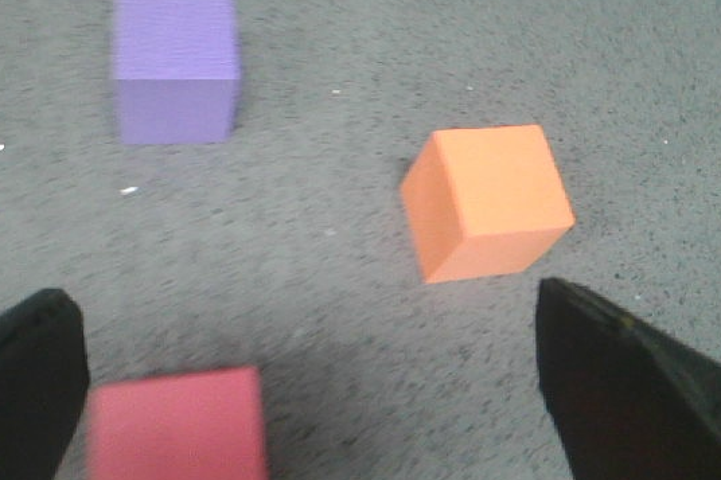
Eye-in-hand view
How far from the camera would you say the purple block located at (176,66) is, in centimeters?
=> about 32.8 cm
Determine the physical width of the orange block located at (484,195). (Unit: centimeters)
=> about 8.1 cm
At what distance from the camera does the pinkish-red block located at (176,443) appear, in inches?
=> about 9.5 in
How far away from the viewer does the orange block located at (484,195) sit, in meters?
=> about 0.320 m
